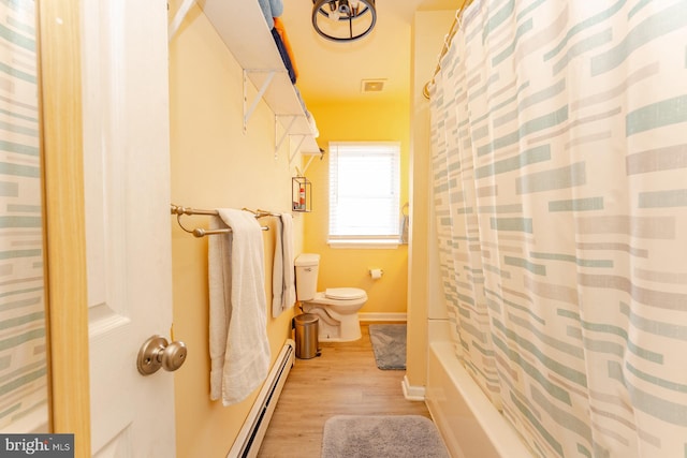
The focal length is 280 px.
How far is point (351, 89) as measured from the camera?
278 cm

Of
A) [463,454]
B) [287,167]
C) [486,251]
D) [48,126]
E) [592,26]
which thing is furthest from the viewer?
[287,167]

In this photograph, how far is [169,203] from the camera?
1.91 ft

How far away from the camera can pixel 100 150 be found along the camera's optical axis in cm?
43

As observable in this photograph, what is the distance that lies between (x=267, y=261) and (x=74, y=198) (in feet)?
4.68

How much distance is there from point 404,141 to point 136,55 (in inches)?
116

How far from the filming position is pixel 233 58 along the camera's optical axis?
1233 millimetres

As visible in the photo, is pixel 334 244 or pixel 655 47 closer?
pixel 655 47

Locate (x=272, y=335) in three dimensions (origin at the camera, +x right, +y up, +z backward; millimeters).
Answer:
(-474, -705, -1840)

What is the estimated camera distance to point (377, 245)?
3162 mm

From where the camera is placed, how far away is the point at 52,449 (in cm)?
35

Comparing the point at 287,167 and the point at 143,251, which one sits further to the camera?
the point at 287,167

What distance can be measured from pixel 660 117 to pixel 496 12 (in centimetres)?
62

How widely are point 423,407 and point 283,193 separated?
178 cm

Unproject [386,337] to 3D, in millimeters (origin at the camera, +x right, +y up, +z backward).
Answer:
(430, -1071, -2740)

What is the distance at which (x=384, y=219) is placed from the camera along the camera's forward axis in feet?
10.5

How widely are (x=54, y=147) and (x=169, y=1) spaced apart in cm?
75

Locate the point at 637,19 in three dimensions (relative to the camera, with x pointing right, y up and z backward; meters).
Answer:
(0.49, 0.35, -0.46)

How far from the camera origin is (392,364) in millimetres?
2221

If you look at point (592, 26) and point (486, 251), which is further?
point (486, 251)

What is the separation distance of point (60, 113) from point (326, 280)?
2.94 m

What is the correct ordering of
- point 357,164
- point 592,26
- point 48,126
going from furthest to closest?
point 357,164 → point 592,26 → point 48,126

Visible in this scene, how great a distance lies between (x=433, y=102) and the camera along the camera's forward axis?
4.90 feet
